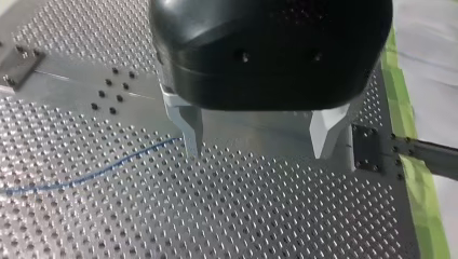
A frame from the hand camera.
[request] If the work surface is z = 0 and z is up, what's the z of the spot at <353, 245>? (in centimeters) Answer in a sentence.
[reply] It's 0.0 cm up.
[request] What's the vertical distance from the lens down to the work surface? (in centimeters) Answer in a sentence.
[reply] It's 43.8 cm up.
